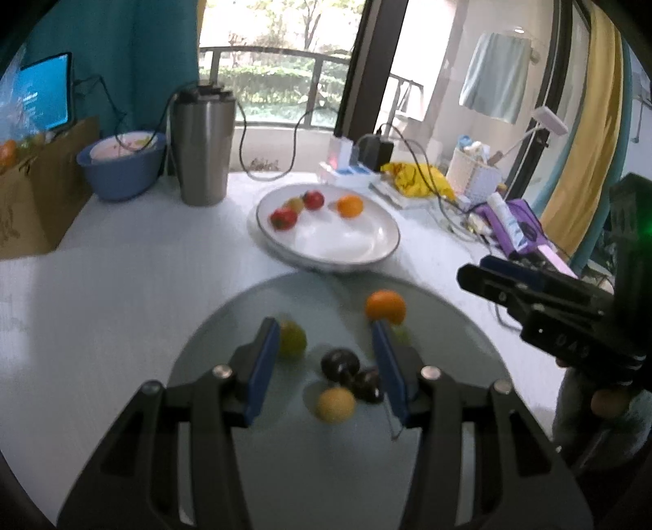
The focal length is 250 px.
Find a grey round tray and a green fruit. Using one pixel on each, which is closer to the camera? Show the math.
Grey round tray: at (334, 449), depth ≈ 13.5 cm
Green fruit: at (292, 337), depth ≈ 17.2 cm
Comparison: 13.5 < 17.2
Closer: grey round tray
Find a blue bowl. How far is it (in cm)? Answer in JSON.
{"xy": [122, 167], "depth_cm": 23.6}
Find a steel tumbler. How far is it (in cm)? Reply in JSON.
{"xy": [204, 151], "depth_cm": 26.5}
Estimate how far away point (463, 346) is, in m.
0.22
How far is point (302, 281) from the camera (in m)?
0.25
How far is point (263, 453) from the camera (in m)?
0.12
